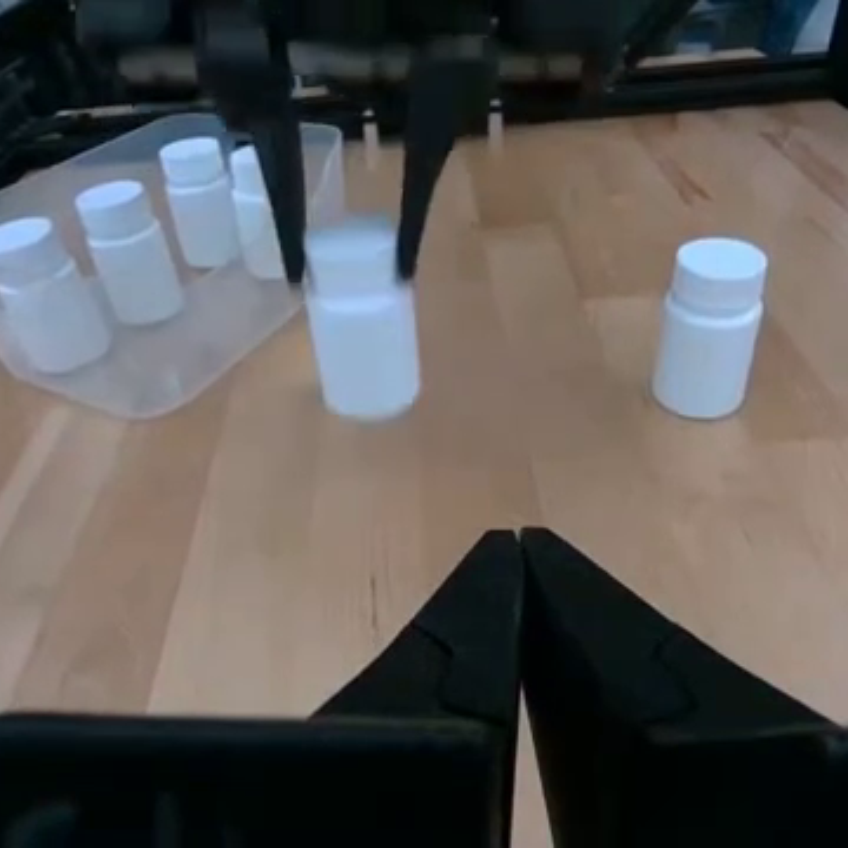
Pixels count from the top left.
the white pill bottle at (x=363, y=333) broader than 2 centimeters Yes.
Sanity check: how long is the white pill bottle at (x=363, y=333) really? 7.9 centimeters, roughly.
